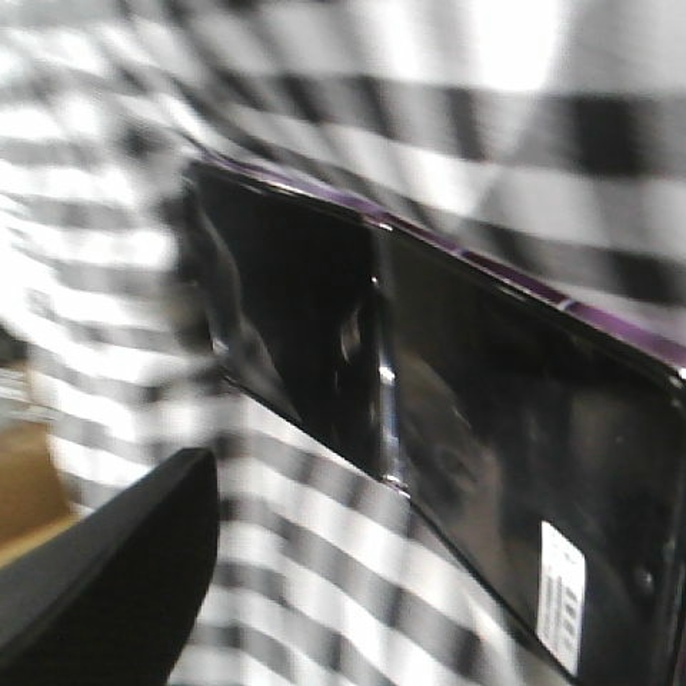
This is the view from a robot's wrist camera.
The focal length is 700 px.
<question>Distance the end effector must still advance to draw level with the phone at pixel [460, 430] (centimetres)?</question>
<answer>0.8</answer>
